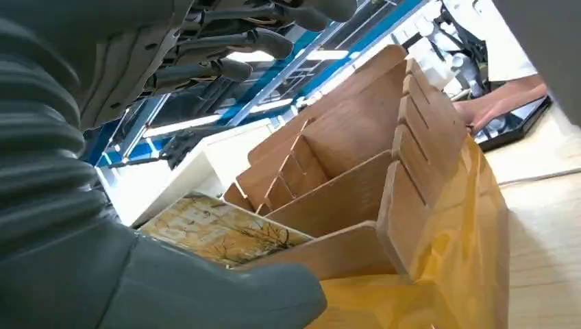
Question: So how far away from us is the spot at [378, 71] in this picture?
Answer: approximately 200 millimetres

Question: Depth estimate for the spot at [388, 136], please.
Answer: approximately 207 millimetres

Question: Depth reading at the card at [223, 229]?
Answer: approximately 116 millimetres

